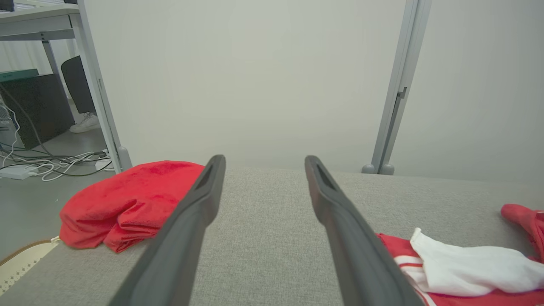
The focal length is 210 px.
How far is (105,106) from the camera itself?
77.0 cm

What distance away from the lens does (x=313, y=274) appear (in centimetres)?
22.6

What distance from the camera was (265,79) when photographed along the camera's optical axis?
25.59 inches

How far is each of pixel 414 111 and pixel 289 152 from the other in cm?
41.4

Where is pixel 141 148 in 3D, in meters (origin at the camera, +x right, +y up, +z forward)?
(-0.527, -0.002, 0.827)

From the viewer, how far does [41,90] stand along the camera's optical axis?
1424 mm

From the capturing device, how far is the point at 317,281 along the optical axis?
0.220 metres

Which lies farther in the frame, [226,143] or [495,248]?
[226,143]

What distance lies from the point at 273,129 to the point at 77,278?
57.9 cm

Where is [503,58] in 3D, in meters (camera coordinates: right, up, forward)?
(0.647, 0.253, 0.546)

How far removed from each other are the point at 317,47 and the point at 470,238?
1.773 ft

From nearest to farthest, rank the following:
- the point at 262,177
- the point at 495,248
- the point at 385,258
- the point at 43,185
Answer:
the point at 385,258, the point at 495,248, the point at 262,177, the point at 43,185

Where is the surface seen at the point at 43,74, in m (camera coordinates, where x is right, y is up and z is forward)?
(-1.707, 0.554, 1.448)

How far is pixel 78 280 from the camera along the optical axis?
0.224m

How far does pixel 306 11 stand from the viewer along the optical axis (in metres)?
0.560

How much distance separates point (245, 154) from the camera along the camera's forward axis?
770 millimetres

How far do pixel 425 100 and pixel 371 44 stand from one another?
241 millimetres

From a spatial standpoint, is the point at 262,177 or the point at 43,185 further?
the point at 43,185

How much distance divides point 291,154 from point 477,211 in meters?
0.503

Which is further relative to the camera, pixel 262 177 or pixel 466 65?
pixel 466 65

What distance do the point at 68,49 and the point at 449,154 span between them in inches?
148.38

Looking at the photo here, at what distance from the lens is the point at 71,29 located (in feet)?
2.633

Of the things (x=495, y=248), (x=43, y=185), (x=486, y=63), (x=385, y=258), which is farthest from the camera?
(x=43, y=185)
